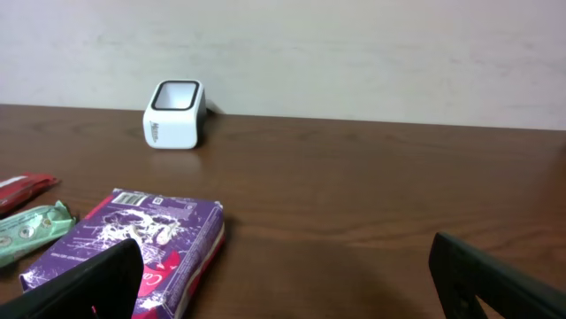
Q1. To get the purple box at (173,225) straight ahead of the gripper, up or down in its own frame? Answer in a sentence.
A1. It's down in the gripper's frame.

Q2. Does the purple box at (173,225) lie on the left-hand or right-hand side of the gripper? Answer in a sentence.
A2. The answer is left.

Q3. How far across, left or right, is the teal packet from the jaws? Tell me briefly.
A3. Maybe 249mm to the left.

